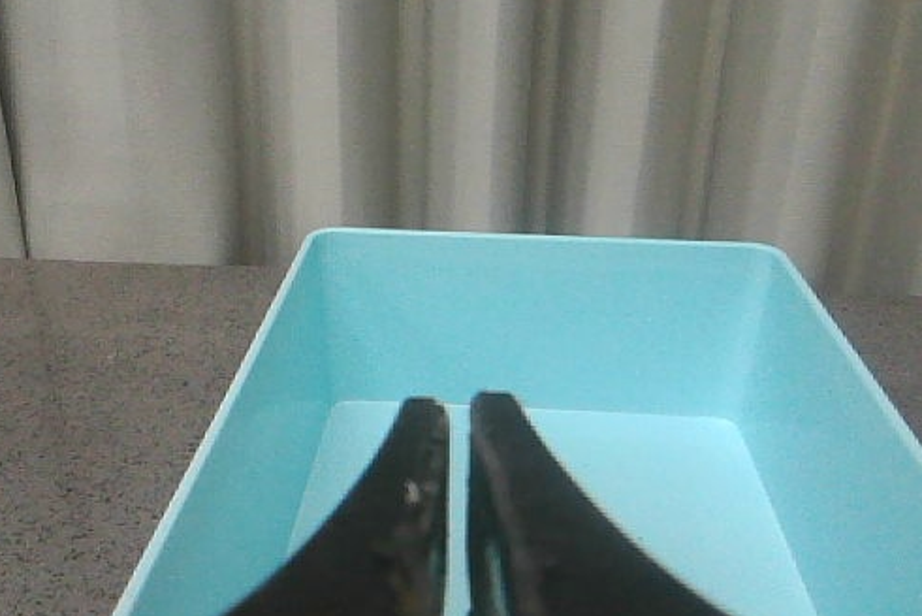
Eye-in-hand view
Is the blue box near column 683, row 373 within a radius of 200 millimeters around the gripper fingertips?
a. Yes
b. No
b
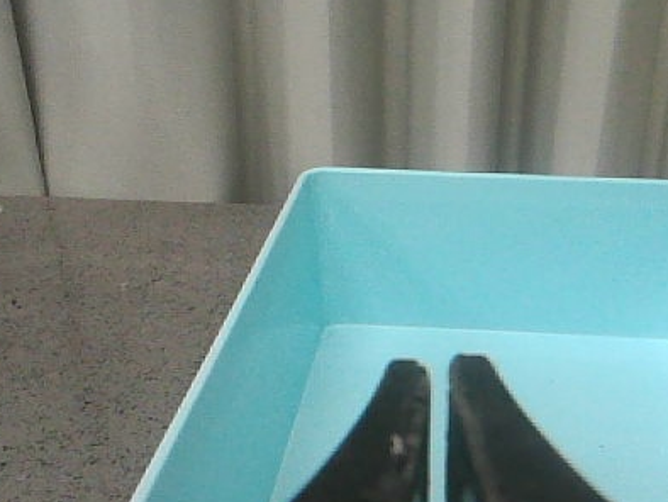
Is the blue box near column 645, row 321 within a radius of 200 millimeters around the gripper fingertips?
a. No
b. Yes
a
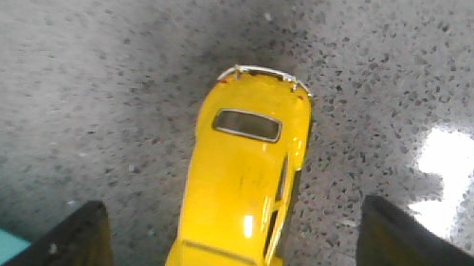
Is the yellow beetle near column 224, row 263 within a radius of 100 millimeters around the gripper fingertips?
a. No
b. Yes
b
